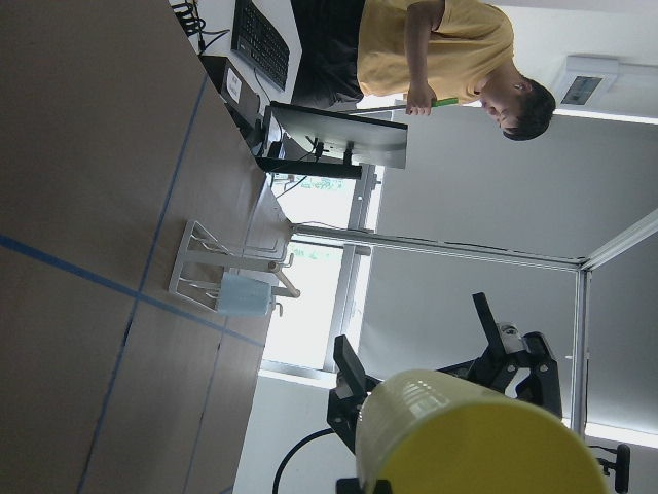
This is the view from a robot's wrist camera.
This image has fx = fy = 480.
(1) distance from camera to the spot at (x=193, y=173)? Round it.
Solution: I'd estimate 0.83 m.
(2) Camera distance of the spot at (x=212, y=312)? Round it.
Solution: It's roughly 1.01 m from the lens.
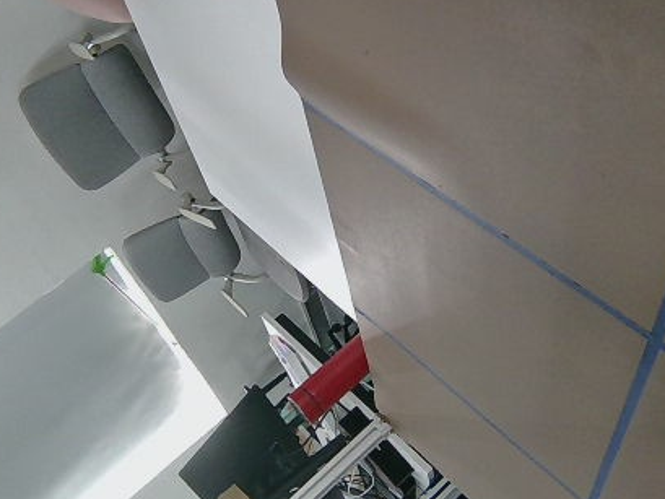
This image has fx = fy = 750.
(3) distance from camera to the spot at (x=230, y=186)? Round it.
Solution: I'd estimate 1.61 m.
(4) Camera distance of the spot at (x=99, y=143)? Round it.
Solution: It's roughly 2.79 m from the lens.
